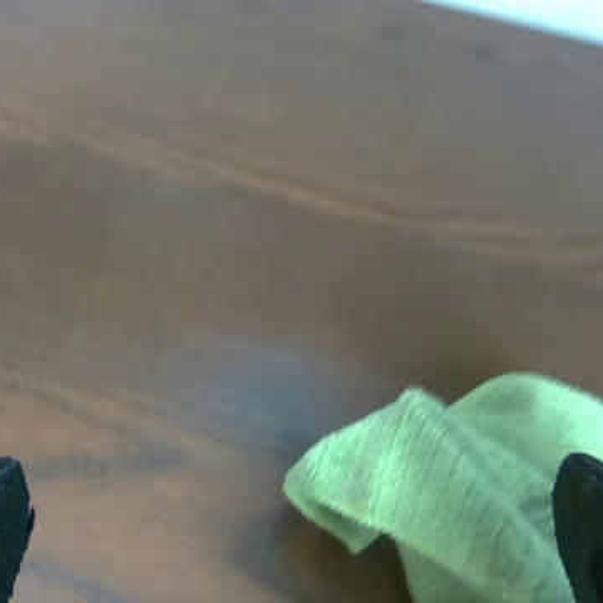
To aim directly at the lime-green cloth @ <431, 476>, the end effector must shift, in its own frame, down.
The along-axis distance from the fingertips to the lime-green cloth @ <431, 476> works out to 0.08m.
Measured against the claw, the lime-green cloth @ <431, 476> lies right.
